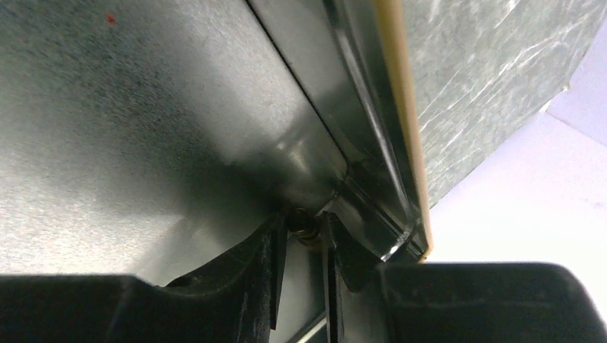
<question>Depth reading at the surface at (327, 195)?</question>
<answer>6.6 inches.</answer>
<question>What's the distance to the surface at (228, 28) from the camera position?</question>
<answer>3.2 inches.</answer>
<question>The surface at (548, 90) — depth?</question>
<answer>12.2 inches.</answer>
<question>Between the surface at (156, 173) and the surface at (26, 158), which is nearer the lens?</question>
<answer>The surface at (26, 158).</answer>
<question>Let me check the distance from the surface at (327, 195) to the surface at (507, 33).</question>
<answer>5.2 inches.</answer>
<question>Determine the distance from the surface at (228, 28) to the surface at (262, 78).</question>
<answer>0.7 inches.</answer>
